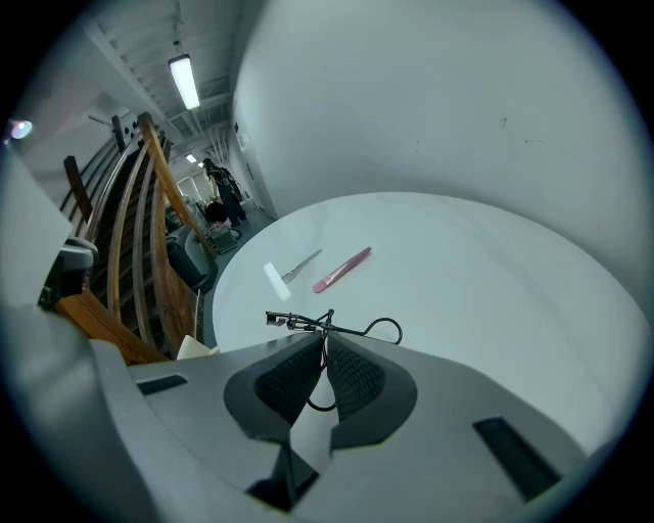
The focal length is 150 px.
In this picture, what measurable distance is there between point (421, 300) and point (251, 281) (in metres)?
0.27

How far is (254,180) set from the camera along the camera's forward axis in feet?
8.61

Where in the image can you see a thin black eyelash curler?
(332,328)

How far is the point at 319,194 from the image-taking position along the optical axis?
104.0 cm

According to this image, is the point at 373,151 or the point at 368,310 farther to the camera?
the point at 373,151

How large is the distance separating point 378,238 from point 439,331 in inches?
7.33

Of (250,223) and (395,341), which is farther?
(250,223)

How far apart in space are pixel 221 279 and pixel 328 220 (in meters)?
0.28

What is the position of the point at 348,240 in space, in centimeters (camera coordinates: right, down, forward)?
(4.2, -3.6, 29.1)

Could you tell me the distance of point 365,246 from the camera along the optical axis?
266mm

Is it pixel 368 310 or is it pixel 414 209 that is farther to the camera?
pixel 414 209

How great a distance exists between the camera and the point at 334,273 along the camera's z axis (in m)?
0.23

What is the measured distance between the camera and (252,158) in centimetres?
206.6

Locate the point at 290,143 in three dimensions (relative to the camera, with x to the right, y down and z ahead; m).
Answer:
(-0.275, -0.877, 0.988)

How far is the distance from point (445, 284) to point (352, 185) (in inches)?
26.90

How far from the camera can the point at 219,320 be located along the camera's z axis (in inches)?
7.95

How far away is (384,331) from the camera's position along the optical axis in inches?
5.80

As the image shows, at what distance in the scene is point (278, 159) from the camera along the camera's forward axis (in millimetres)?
1319
